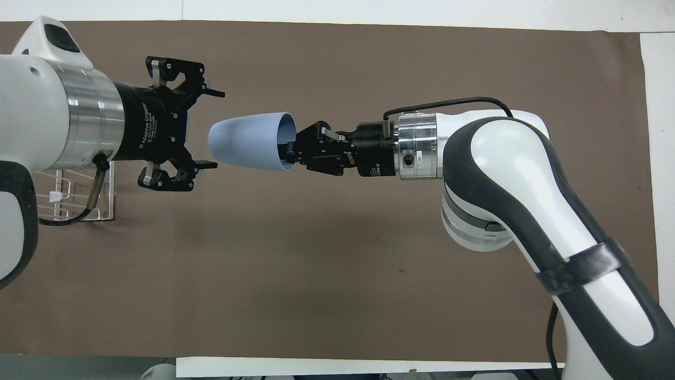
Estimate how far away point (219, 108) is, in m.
0.874
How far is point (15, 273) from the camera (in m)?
0.252
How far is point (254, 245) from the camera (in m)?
0.842
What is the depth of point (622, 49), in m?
0.880
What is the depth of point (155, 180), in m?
0.389
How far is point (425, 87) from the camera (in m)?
0.878
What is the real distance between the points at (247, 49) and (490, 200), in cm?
75.6
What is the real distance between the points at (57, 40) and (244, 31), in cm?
64.3
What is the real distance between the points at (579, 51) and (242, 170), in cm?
87.3
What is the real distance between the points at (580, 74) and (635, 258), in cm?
45.7
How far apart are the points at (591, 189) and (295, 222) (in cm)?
70.6
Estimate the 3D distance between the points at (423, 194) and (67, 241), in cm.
84.4
